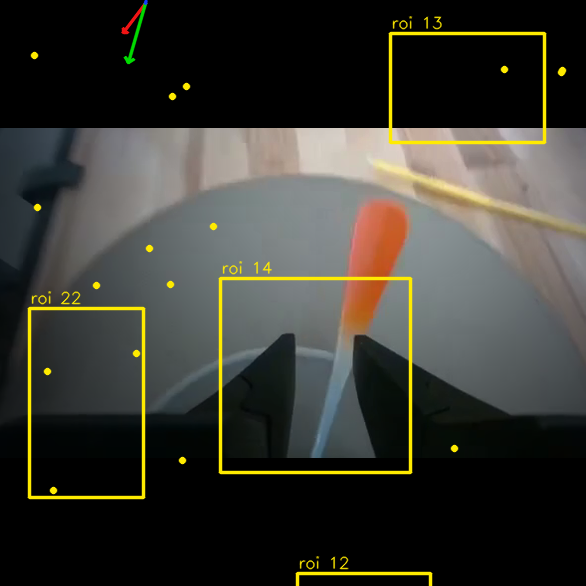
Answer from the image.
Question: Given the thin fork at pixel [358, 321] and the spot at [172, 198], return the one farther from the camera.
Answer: spot at [172, 198]

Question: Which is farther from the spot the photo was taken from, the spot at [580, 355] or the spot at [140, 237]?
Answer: spot at [140, 237]

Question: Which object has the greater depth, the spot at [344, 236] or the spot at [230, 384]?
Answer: spot at [344, 236]

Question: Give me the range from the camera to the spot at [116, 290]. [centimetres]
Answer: 25.3

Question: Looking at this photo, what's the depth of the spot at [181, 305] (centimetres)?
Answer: 23.9

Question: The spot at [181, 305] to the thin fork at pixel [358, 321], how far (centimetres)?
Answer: 12.9

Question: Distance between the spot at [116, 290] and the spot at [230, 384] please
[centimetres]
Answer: 22.2

